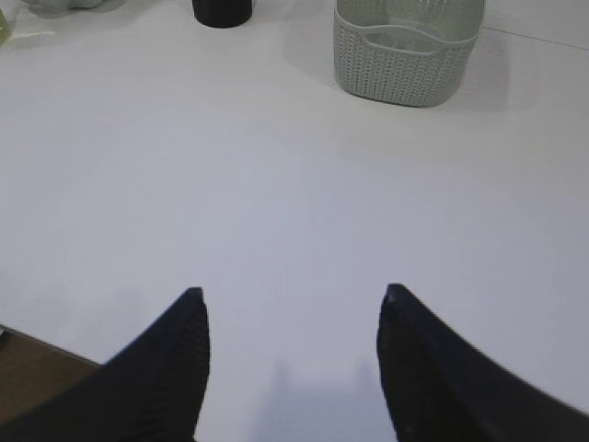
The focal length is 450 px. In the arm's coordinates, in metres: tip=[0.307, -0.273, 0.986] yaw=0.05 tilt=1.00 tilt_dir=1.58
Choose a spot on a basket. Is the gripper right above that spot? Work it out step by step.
Basket: pixel (407, 49)
Where the gripper would land: (269, 418)
Offset right in the image ≈ 0.132 m
Offset up in the image ≈ 0.329 m
Image right, in the arm's axes = (cos(yaw), sin(yaw)) = (cos(0.05), sin(0.05)) = (0.999, 0.050)
Image up, in the arm's axes = (-sin(yaw), cos(yaw)) = (-0.050, 0.999)
Move = offset right × image right + offset up × image up = 0.132 × (0.999, 0.050) + 0.329 × (-0.050, 0.999) = (0.115, 0.335) m
Goal = tip + move = (0.307, -0.273) + (0.115, 0.335) = (0.422, 0.062) m
Length of the move = √(0.115² + 0.335²) = 0.354 m
Lined up (within 0.02 m)? 0.354 ≥ 0.02, so no
